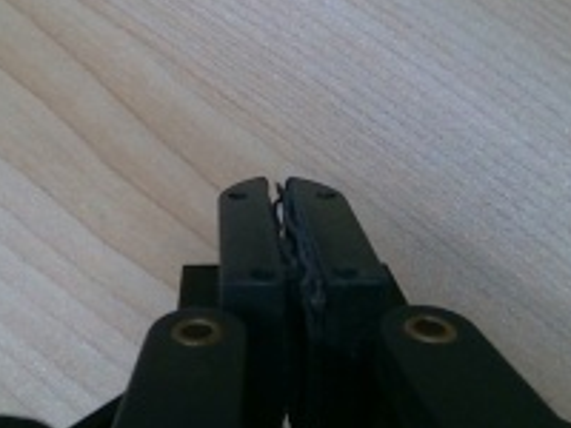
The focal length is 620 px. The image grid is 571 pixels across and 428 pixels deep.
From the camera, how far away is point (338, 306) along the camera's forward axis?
7.4cm

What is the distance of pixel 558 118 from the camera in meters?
0.14

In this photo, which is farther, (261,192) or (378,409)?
(261,192)

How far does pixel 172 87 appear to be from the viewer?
140 millimetres

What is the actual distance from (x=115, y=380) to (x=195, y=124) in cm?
5.9

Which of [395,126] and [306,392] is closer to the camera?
[306,392]

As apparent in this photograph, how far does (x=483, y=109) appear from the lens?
0.14 meters

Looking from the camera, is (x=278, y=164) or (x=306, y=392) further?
(x=278, y=164)

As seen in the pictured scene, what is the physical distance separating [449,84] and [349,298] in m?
0.08

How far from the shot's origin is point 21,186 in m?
0.14

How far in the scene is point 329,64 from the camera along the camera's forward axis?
0.459 ft

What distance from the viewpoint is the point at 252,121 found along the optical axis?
5.45 inches

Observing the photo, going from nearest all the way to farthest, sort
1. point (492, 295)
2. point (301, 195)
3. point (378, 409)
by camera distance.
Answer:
1. point (378, 409)
2. point (301, 195)
3. point (492, 295)

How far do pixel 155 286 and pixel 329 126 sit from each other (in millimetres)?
52

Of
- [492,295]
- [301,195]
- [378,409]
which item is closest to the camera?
[378,409]

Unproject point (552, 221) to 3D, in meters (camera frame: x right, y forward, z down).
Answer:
(0.054, 0.133, 0.001)

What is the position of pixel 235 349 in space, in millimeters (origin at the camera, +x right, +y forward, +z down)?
(-5, 67, 14)

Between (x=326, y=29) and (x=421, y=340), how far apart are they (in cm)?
9.1

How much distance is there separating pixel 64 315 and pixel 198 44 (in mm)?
68

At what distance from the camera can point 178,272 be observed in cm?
13.3

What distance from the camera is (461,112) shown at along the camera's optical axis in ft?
0.45

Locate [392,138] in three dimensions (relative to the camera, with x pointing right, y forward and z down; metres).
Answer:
(0.023, 0.137, -0.017)

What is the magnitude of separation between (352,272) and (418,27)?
84 mm
